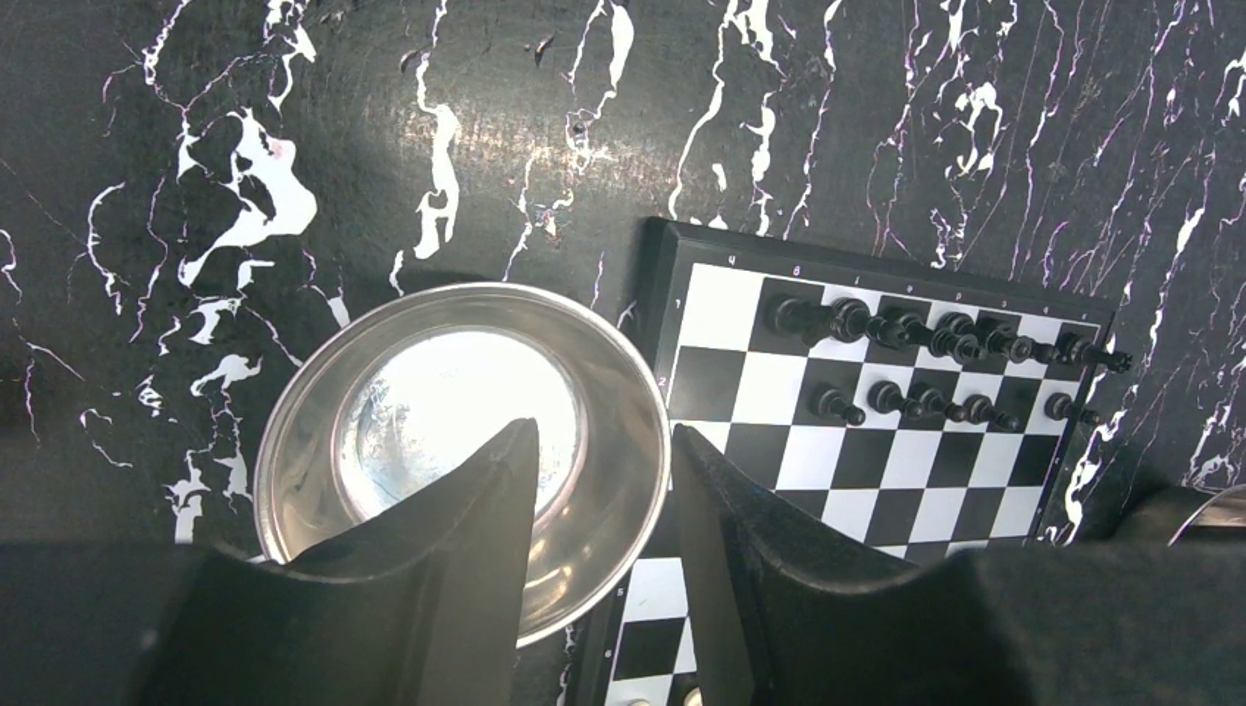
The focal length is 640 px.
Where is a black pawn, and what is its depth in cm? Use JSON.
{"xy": [832, 405], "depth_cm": 28.7}
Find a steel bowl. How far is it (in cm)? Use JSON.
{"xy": [473, 356], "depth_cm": 23.9}
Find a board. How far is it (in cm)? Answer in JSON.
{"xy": [927, 486], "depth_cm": 32.9}
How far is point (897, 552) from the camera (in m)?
0.335
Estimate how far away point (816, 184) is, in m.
0.276
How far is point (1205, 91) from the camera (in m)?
0.347
